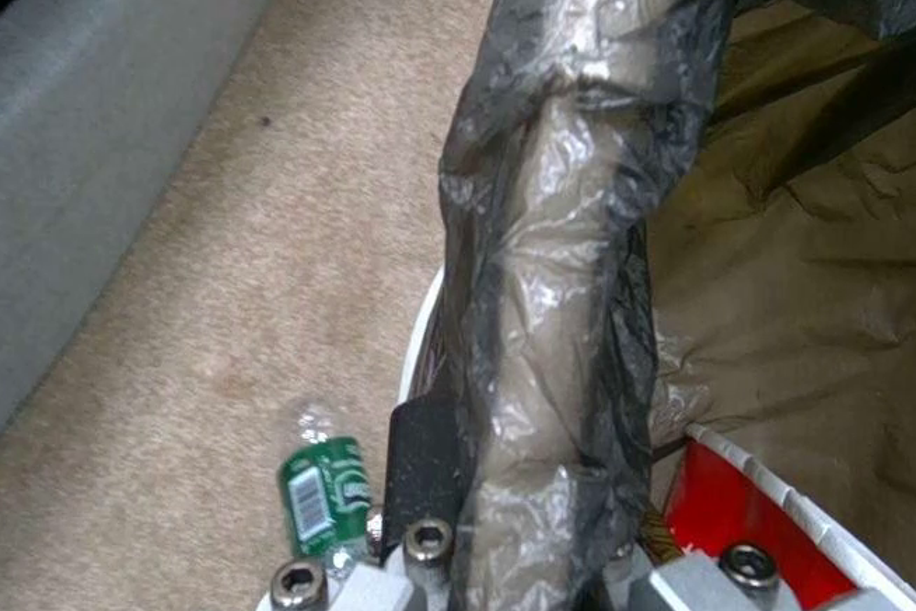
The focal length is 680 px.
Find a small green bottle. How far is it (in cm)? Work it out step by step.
Location: (325, 498)
Endpoints: (282, 497), (367, 480)
Apparent size = sqrt((367 - 282)^2 + (497 - 480)^2) = 87 px
True size ≈ 5.4 cm
Distance = focal length * true size / apparent size = 680 * 5.4 / 87 = 42.2 cm
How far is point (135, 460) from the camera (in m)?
0.471
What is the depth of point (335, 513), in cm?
42.3
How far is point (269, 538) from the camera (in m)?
0.465
